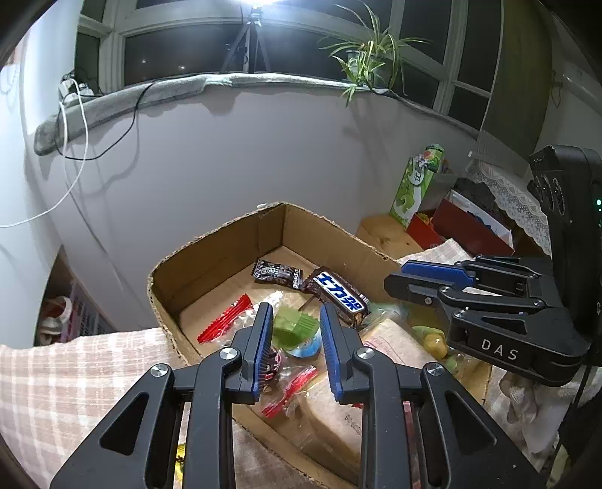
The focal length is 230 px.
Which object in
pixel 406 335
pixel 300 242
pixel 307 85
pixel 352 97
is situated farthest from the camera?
pixel 352 97

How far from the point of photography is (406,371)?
70mm

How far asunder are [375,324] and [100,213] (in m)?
0.608

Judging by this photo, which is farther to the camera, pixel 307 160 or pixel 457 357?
pixel 307 160

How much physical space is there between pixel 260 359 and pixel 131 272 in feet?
2.171

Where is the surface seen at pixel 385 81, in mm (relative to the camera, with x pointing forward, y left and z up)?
(462, -233, 445)

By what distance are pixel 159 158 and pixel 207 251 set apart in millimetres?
361

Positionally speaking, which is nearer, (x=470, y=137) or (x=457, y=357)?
(x=457, y=357)

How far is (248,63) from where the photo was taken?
39.1cm

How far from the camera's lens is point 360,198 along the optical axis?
73.9 cm

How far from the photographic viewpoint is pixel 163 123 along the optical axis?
14.30 inches

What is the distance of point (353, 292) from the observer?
0.216 m

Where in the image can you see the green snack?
(292, 327)

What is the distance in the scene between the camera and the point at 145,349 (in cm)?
16.5

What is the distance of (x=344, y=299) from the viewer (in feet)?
0.681

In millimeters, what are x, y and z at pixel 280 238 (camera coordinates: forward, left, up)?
(273, 20, 13)

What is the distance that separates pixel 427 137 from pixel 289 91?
0.539m

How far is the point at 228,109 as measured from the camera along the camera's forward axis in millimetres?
405
